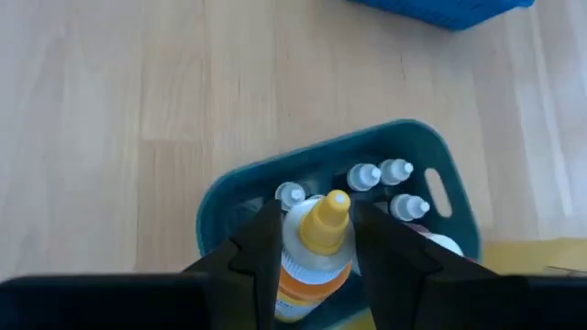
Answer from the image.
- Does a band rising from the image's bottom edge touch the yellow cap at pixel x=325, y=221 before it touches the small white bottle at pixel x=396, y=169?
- yes
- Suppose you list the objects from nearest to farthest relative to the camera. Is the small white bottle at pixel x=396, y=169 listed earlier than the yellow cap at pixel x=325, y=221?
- no
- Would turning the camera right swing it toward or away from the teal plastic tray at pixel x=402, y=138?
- toward
